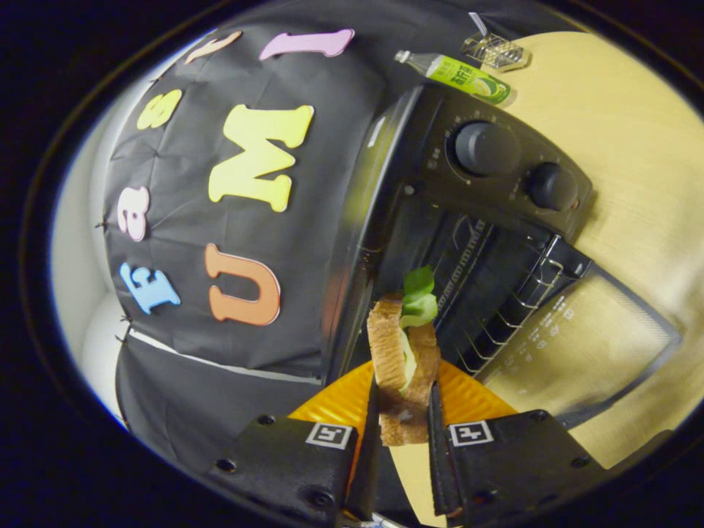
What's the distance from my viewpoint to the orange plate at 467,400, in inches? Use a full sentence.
Seen from the camera, the orange plate at 467,400 lies at a depth of 3.1 inches.
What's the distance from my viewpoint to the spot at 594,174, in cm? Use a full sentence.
The distance from the camera to the spot at 594,174 is 12.5 centimetres.
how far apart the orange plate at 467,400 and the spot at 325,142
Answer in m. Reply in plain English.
Straight-line distance, the orange plate at 467,400 to the spot at 325,142: 0.695 metres.
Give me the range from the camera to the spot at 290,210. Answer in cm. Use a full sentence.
The z-distance from the camera to the spot at 290,210 is 68.1 centimetres.
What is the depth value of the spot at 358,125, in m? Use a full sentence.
The distance between the lens and the spot at 358,125 is 0.556 metres.
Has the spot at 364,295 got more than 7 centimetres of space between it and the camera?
Yes
